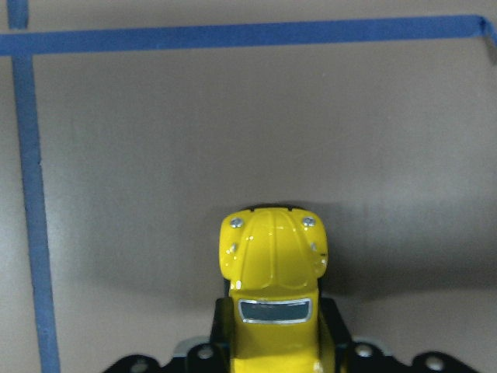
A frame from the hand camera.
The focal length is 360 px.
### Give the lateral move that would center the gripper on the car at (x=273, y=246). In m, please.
Left by 0.003 m.

